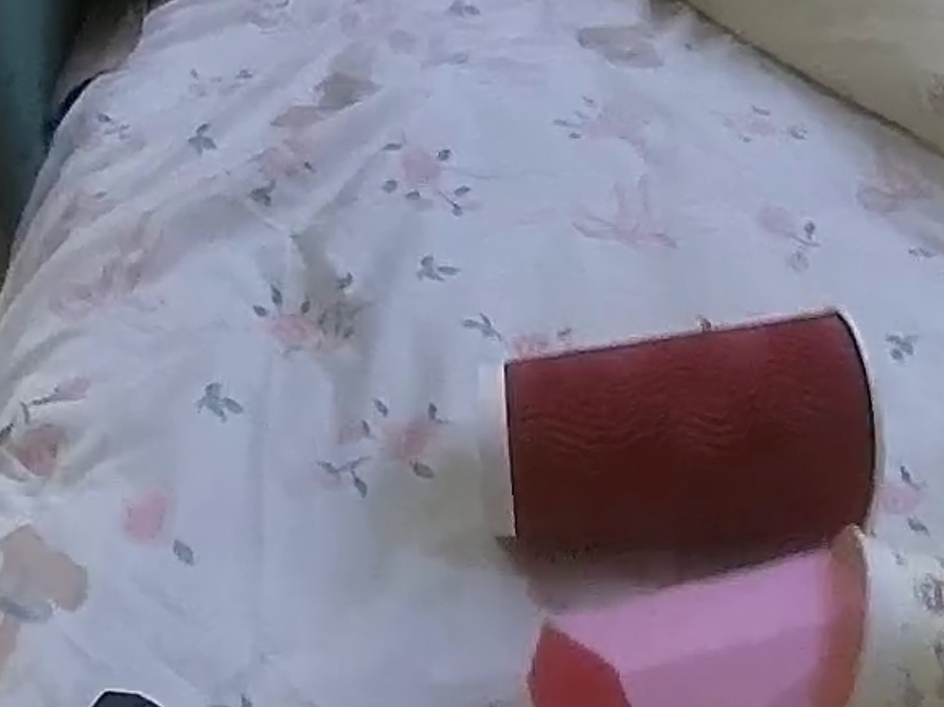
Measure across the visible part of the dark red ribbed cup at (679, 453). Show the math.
Actual span ≈ 11.8 cm
Opposite edges: (510, 478), (876, 424)
Span in the image = sqrt((876 - 510)^2 + (478 - 424)^2) = 370 px
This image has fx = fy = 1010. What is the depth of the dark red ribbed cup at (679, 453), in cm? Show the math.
Depth = focal length * actual span / span in the image = 1010 * 11.8 / 370 = 32.2 cm
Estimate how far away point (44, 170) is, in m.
0.450
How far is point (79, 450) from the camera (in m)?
0.334
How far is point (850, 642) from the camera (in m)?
0.280
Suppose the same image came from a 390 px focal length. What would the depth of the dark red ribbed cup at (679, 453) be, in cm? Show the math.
Depth = focal length * actual span / span in the image = 390 * 11.8 / 370 = 12.4 cm
